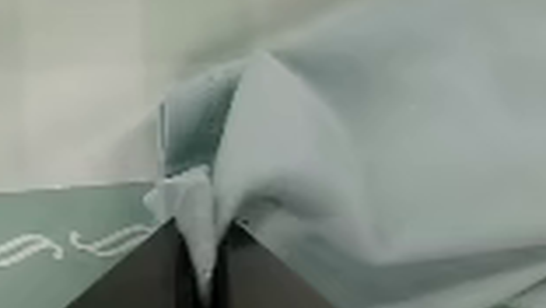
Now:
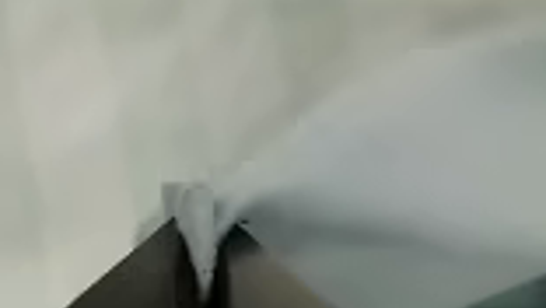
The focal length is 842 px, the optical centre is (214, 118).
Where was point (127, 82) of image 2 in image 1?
out of view
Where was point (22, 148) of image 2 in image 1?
out of view
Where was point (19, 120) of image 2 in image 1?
out of view
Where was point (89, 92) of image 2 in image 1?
out of view
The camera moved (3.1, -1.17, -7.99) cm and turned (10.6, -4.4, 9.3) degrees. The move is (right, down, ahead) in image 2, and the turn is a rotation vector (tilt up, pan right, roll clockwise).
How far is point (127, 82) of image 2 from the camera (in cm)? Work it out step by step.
Match in image 1: out of view, so can't triangulate
Estimated depth: about 36.9 cm
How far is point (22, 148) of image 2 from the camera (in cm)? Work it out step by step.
Match in image 1: out of view, so can't triangulate
Estimated depth: about 35.8 cm
